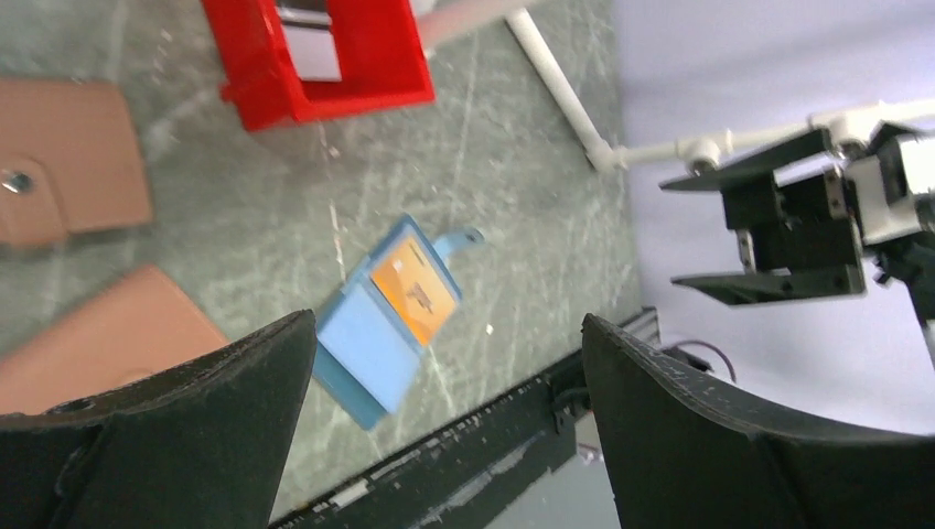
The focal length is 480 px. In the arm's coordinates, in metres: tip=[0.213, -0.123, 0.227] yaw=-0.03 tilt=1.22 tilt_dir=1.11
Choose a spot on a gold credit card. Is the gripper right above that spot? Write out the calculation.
Gold credit card: pixel (407, 280)
Spot straight below the gripper: (202, 325)
Error right in the image ≈ 0.162 m
Error up in the image ≈ 0.041 m
Image right, in the arm's axes = (cos(yaw), sin(yaw)) = (cos(-0.03), sin(-0.03)) = (1.000, -0.030)
Image up, in the arm's axes = (-sin(yaw), cos(yaw)) = (0.030, 1.000)
Move = error right × image right + error up × image up = 0.162 × (1.000, -0.030) + 0.041 × (0.030, 1.000) = (0.163, 0.036) m
Goal = tip + move = (0.213, -0.123) + (0.163, 0.036) = (0.376, -0.087) m
Length of the move = √(0.163² + 0.036²) = 0.167 m
Lined up (within 0.02 m)? 0.167 ≥ 0.02, so no
